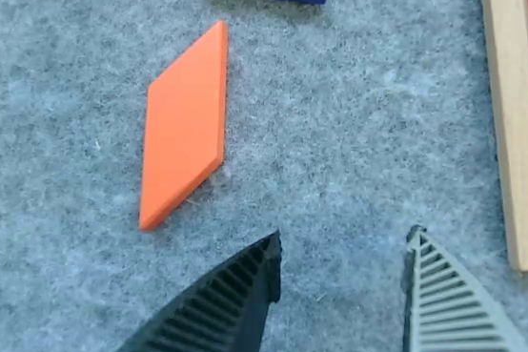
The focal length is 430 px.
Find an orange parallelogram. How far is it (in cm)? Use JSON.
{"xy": [186, 97], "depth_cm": 14.2}
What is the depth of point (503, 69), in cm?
13.1
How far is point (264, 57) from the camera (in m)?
0.149
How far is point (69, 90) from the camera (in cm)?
15.7
